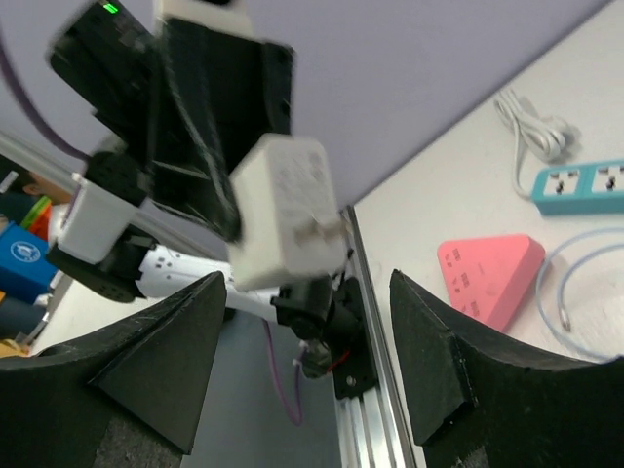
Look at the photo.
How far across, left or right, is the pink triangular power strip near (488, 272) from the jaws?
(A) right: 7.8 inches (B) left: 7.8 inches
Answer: A
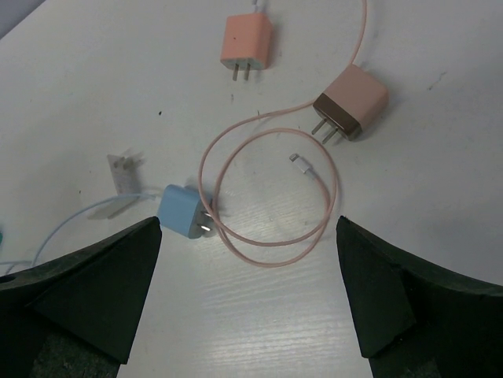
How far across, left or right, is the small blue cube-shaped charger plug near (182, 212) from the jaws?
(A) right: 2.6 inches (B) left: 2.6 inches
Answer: B
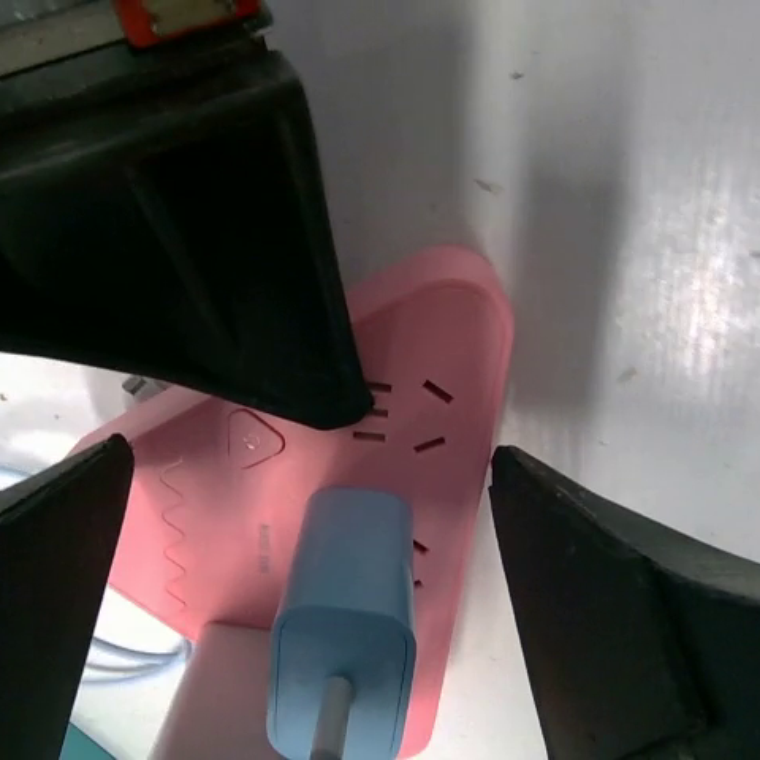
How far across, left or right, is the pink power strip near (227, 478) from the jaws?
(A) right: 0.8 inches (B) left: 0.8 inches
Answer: B
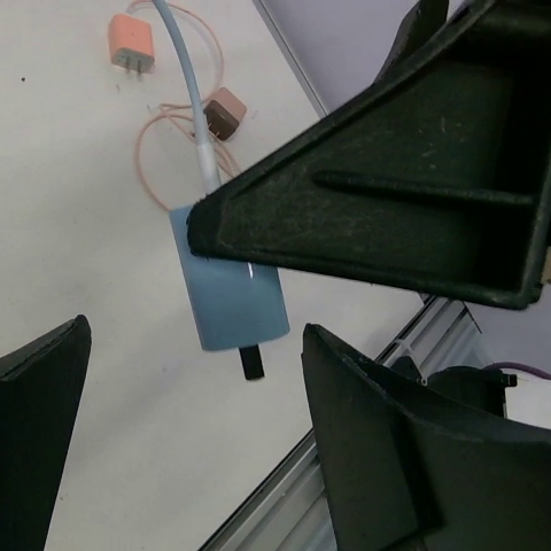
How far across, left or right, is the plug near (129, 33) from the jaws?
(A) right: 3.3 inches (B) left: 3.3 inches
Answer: B
